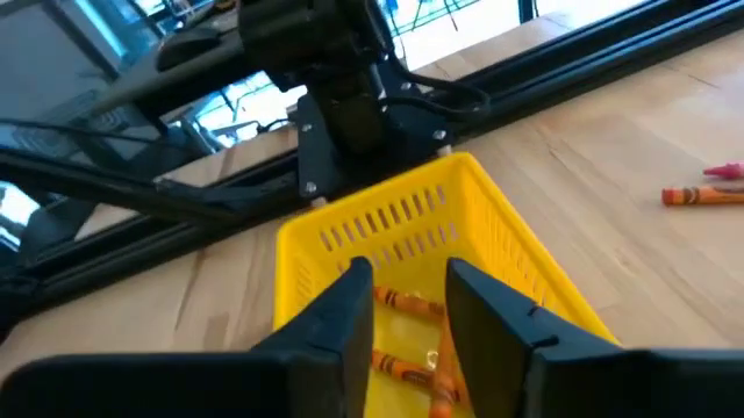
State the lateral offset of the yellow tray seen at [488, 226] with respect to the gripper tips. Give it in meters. Around 0.044 meters to the right.
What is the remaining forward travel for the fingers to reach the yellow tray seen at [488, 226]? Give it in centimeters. 7.7 centimeters from the fingertips.
